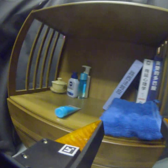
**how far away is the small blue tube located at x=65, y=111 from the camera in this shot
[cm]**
Approximately 33.8 cm.

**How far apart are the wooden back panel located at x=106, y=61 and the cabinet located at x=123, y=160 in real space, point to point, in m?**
Around 0.525 m, point to point.

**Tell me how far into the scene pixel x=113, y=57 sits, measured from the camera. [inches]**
It's 22.3 in away.

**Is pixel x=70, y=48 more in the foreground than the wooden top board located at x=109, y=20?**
No

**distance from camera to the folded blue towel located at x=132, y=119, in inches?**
9.4 in, roughly.

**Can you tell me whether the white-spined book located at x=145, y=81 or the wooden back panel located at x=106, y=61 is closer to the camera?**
Going with the white-spined book.

